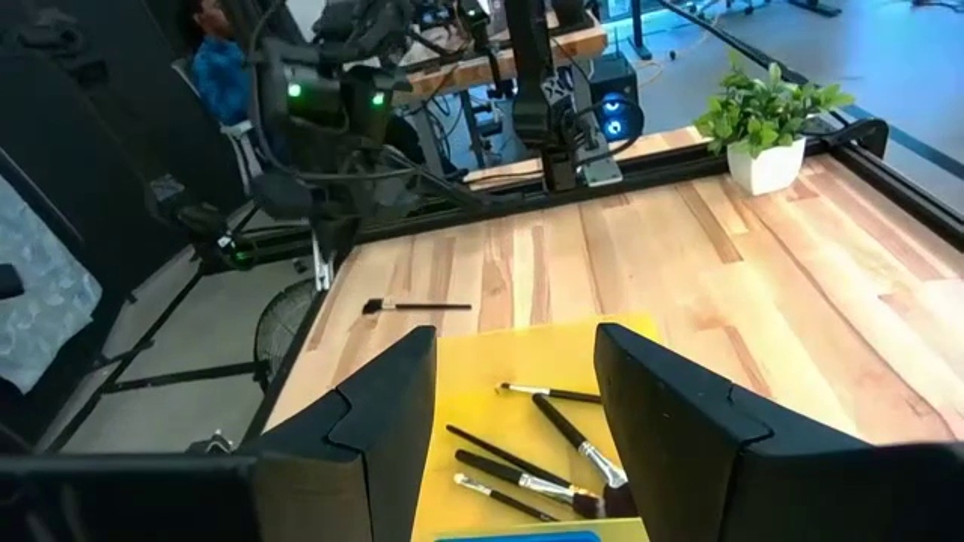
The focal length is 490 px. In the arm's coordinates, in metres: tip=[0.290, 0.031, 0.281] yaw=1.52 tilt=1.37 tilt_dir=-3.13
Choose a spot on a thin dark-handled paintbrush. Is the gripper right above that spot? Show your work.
Thin dark-handled paintbrush: pixel (588, 505)
Going straight down, the gripper lands: below the image
Error right in the image ≈ -0.012 m
Error up in the image ≈ 0.128 m
Image right, in the arm's axes = (cos(yaw), sin(yaw)) = (cos(1.52), sin(1.52)) = (0.051, 0.999)
Image up, in the arm's axes = (-sin(yaw), cos(yaw)) = (-0.999, 0.051)
Move = error right * image right + error up * image up = -0.012 * (0.051, 0.999) + 0.128 * (-0.999, 0.051) = (-0.128, -0.005) m
Goal = tip + move = (0.290, 0.031) + (-0.128, -0.005) = (0.162, 0.026) m
Distance to move = sqrt((-0.128)^2 + (-0.005)^2) = 0.128 m
Lined up (within 0.02 m)? 0.128 >= 0.02, so no
